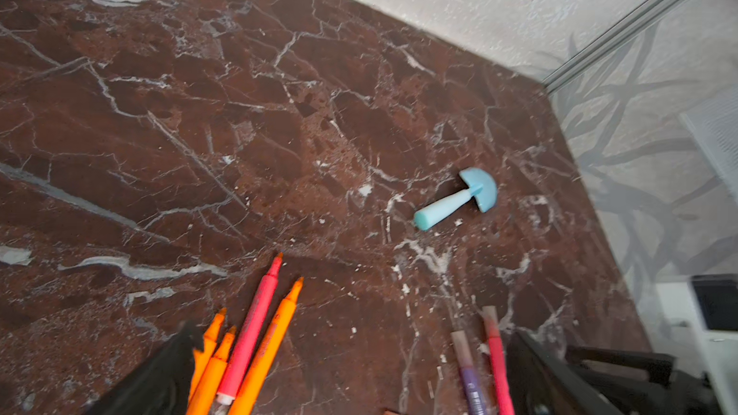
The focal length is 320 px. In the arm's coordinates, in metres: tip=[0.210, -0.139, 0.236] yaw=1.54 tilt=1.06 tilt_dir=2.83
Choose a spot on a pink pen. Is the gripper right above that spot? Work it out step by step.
Pink pen: at (228, 388)
Spot straight below the gripper: (225, 365)
Error right in the image ≈ 0.005 m
Error up in the image ≈ -0.015 m
Image right, in the arm's axes = (cos(yaw), sin(yaw)) = (cos(1.54), sin(1.54)) = (0.031, 1.000)
Image up, in the arm's axes = (-sin(yaw), cos(yaw)) = (-1.000, 0.031)
Move = error right × image right + error up × image up = 0.005 × (0.031, 1.000) + (-0.015) × (-1.000, 0.031) = (0.015, 0.005) m
New position = tip + move = (0.210, -0.139) + (0.015, 0.005) = (0.225, -0.134) m
Distance to move = √(0.015² + 0.005²) = 0.016 m
Lined up (within 0.02 m)? 0.016 < 0.02, so yes
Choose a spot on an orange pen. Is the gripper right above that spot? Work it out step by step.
Orange pen: at (200, 404)
Spot straight below the gripper: (225, 365)
Error right in the image ≈ -0.014 m
Error up in the image ≈ -0.023 m
Image right, in the arm's axes = (cos(yaw), sin(yaw)) = (cos(1.54), sin(1.54)) = (0.031, 1.000)
Image up, in the arm's axes = (-sin(yaw), cos(yaw)) = (-1.000, 0.031)
Move = error right × image right + error up × image up = -0.014 × (0.031, 1.000) + (-0.023) × (-1.000, 0.031) = (0.023, -0.015) m
New position = tip + move = (0.210, -0.139) + (0.023, -0.015) = (0.233, -0.154) m
Distance to move = √(0.023² + (-0.015)²) = 0.027 m
Lined up (within 0.02 m)? 0.027 ≥ 0.02, so no
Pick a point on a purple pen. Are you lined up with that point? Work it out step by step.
Purple pen: at (460, 342)
Spot straight below the gripper: (225, 365)
Error right in the image ≈ 0.264 m
Error up in the image ≈ 0.022 m
Image right, in the arm's axes = (cos(yaw), sin(yaw)) = (cos(1.54), sin(1.54)) = (0.031, 1.000)
Image up, in the arm's axes = (-sin(yaw), cos(yaw)) = (-1.000, 0.031)
Move = error right × image right + error up × image up = 0.264 × (0.031, 1.000) + 0.022 × (-1.000, 0.031) = (-0.014, 0.265) m
New position = tip + move = (0.210, -0.139) + (-0.014, 0.265) = (0.196, 0.126) m
Distance to move = √((-0.014)² + 0.265²) = 0.265 m
Lined up (within 0.02 m)? 0.265 ≥ 0.02, so no
